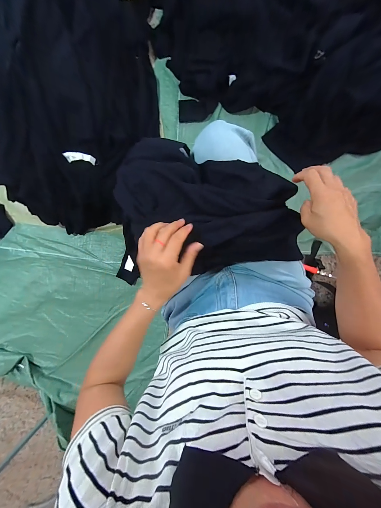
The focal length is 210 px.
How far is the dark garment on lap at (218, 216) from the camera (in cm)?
41.5
